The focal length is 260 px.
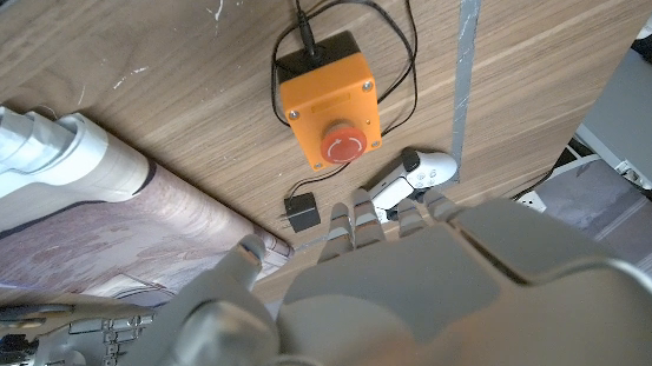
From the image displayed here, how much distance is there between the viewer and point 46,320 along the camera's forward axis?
0.508 m

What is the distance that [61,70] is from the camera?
7.85 inches

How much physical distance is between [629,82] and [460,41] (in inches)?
68.51

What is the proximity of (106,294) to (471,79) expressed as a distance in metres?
0.622

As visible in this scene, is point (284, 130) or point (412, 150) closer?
point (284, 130)

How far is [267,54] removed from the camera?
0.735 ft

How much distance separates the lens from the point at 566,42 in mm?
286

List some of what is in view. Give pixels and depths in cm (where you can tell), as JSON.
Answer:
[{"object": "box", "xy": [324, 98], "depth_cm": 19.0}, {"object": "red button", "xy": [344, 147]}]

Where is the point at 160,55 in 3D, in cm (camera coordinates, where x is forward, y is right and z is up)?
(20.6, -12.7, 9.0)

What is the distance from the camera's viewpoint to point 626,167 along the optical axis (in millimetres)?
1170

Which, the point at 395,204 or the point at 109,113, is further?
the point at 395,204

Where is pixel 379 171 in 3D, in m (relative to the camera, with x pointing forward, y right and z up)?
(0.395, 0.081, 0.016)

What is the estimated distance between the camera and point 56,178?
8.34 inches

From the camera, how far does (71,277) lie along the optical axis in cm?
38.8

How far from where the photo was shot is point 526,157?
475 mm

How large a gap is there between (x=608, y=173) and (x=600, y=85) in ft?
1.292

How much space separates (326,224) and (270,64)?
31.2cm

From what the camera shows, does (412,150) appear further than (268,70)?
Yes
